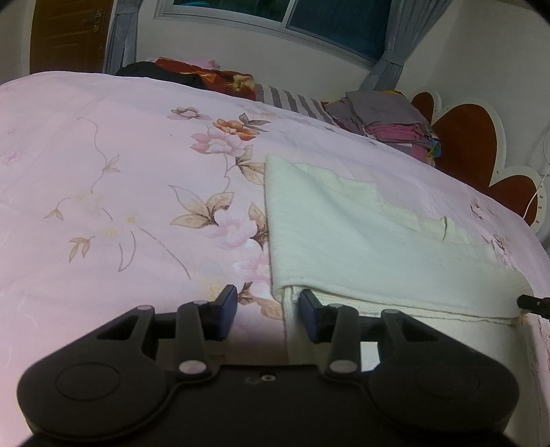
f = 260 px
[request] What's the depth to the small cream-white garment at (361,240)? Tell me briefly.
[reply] 0.222 meters or so.
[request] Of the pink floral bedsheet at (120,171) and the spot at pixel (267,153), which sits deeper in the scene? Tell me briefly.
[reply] The spot at pixel (267,153), by depth.
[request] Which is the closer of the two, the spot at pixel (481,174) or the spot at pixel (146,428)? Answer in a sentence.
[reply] That would be the spot at pixel (146,428).
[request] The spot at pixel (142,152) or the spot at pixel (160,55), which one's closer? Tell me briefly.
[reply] Should be the spot at pixel (142,152).
